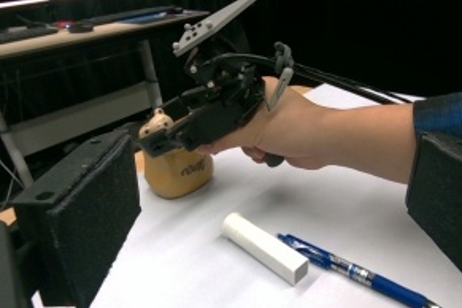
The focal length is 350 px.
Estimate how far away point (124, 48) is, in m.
2.111
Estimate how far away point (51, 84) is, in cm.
187.3
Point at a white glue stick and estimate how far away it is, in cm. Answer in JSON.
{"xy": [286, 262], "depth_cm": 28.4}
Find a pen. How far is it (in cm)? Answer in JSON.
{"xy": [321, 257], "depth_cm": 29.9}
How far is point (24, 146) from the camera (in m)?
1.566
